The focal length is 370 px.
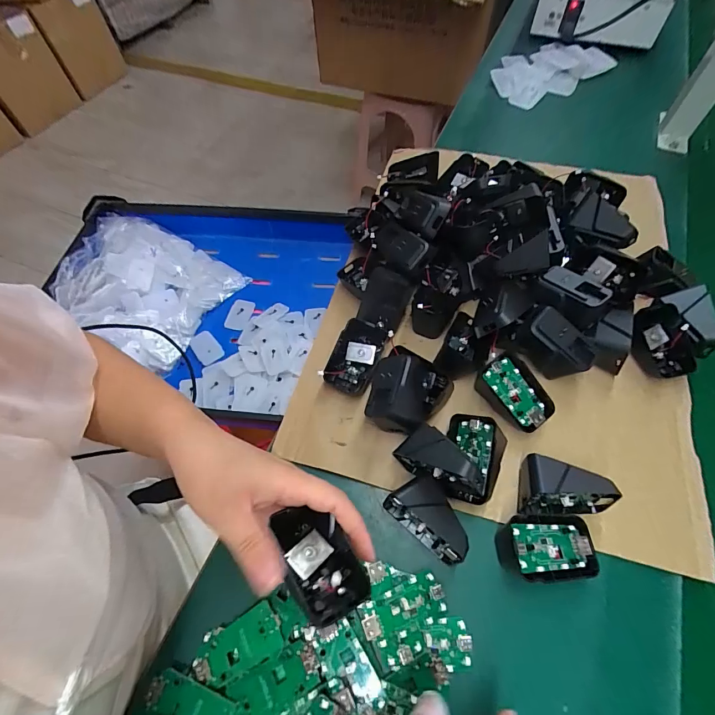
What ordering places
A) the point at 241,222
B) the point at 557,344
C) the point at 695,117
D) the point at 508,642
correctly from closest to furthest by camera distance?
the point at 508,642 < the point at 557,344 < the point at 695,117 < the point at 241,222

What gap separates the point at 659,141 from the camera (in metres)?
0.57

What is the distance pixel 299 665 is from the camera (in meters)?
0.26

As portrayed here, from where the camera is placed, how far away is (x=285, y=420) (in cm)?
35.6

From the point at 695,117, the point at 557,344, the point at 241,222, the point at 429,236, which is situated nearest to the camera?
the point at 557,344

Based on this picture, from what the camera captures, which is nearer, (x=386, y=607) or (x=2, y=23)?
(x=386, y=607)

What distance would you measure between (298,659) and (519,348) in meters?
0.32

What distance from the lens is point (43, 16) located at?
1746 millimetres

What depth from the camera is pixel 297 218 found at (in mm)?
792

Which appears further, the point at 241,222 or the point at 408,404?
the point at 241,222

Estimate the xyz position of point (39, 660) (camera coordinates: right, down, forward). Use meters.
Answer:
(-0.147, 0.140, 0.173)

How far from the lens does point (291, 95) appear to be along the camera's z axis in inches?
86.66

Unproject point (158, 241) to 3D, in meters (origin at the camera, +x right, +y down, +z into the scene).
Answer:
(-0.414, -0.241, 0.782)

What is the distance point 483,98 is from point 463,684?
31.16 inches

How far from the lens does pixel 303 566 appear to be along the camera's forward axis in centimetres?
23.1

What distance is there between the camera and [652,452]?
339mm

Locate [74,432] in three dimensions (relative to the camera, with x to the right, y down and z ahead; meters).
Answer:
(-0.192, 0.051, 0.254)

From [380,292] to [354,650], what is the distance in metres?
0.29

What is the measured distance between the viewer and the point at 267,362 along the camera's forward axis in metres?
0.67

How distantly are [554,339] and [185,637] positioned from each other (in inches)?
15.65

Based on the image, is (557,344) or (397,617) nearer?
(397,617)

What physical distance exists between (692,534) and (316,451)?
31.2cm

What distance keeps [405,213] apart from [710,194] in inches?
22.32
